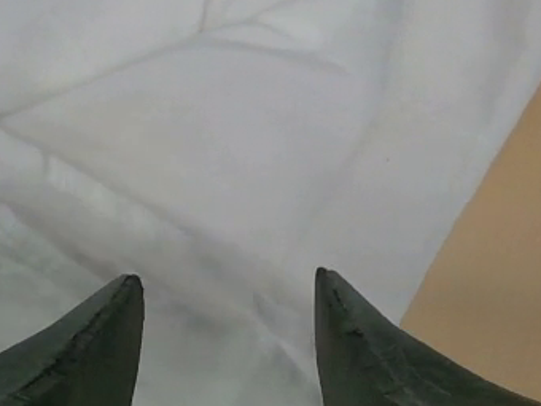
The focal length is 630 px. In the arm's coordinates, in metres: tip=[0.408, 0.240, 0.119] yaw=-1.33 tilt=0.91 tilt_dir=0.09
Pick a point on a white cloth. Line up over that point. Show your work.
White cloth: pixel (217, 59)
Spot straight below the gripper: (200, 268)
Gap right in the picture ≈ 0.007 m
Gap up in the picture ≈ 0.070 m
Picture right, in the arm's axes = (cos(yaw), sin(yaw)) = (cos(-1.33), sin(-1.33)) = (0.238, -0.971)
Picture up, in the arm's axes = (-sin(yaw), cos(yaw)) = (0.971, 0.238)
Move = gap right × picture right + gap up × picture up = 0.007 × (0.238, -0.971) + 0.070 × (0.971, 0.238) = (0.070, 0.010) m
Target = tip + move = (0.408, 0.240) + (0.070, 0.010) = (0.478, 0.250) m
Distance to move = √(0.070² + 0.010²) = 0.071 m
Lined up before moving (within 0.02 m)? 0.071 ≥ 0.02, so no
